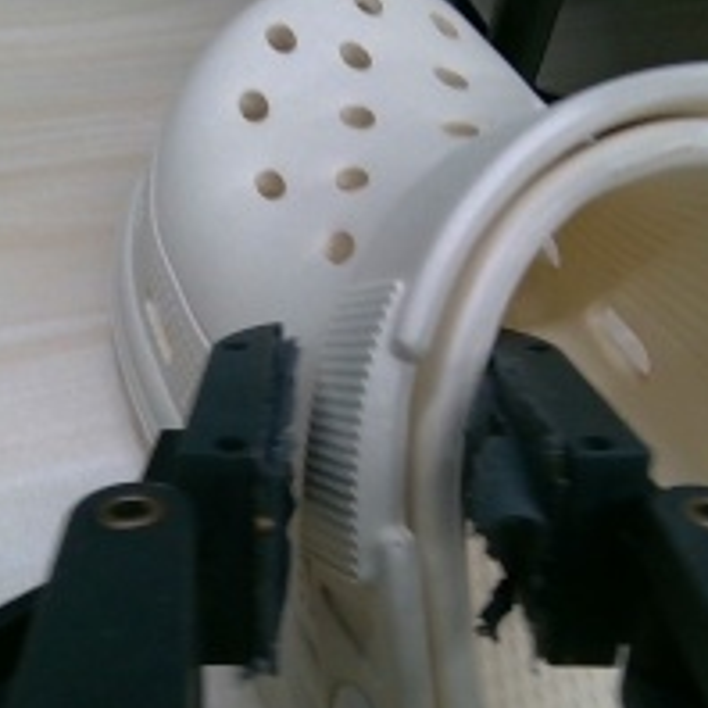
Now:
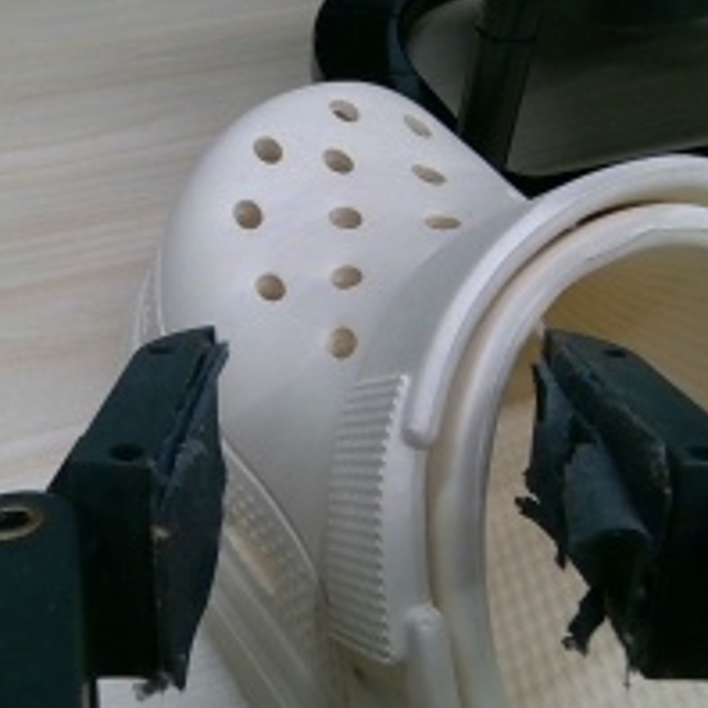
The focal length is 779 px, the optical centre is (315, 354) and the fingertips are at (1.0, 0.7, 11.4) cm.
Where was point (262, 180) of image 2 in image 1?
[273, 70]
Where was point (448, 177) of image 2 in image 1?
[471, 81]
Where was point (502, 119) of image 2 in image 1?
[538, 25]
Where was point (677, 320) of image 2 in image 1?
[700, 251]
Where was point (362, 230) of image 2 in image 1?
[373, 131]
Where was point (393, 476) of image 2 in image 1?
[377, 389]
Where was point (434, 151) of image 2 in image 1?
[459, 54]
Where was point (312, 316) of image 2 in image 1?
[312, 217]
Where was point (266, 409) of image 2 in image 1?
[256, 311]
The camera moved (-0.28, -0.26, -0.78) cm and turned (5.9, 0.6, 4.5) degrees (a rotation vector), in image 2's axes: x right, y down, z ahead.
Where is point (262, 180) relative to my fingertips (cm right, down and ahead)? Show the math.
Same point in image 1: (273, 70)
Lens distortion: small, but the point shifts too little to triangulate reliably
Depth by eye ≈ 18.0 cm
Right of the camera = (x − centre x) × depth ÷ focal length = (262 − 315) × 18.0 ÷ 779 = -1.2 cm
Down from the camera = (y − centre y) × depth ÷ focal length = (180 − 354) × 18.0 ÷ 779 = -4.0 cm
From the fingertips = (right, down, depth) − fingertips = (-1.2, -4.0, 18.0) − (1.0, 0.7, 11.4) = (-2.2, -4.7, 6.6) cm
Between the fingers? no
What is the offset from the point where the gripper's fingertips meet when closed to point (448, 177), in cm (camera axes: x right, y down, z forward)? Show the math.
Same point in image 1: (471, 81)
Lens distortion: small
Corrected for the turn = (471, 81) rotated by (-5.9, -0.6, -4.5) degrees = (440, 158)
Parallax in y = 158 − 177 = -19 px
Pixels from centre = 158 − 354 = -196 px
Depth = (focal length × move down − pixels from centre × move ahead) ÷ parallax = (779 × (-0.26) − (-196) × (-0.78)) ÷ (-19) = (-202.54 − 152.88) ÷ (-19) = -355.42 ÷ (-19) = 18.7 cm
Right of the camera = (x − centre x) × depth ÷ focal length = (448 − 315) × 18.7 ÷ 779 = 3.2 cm
Down from the camera = (y − centre y) × depth ÷ focal length = (177 − 354) × 18.7 ÷ 779 = -4.2 cm
From the fingertips = (right, down, depth) − fingertips = (3.2, -4.2, 18.7) − (1.0, 0.7, 11.4) = (2.2, -4.9, 7.3) cm
Between the fingers? no
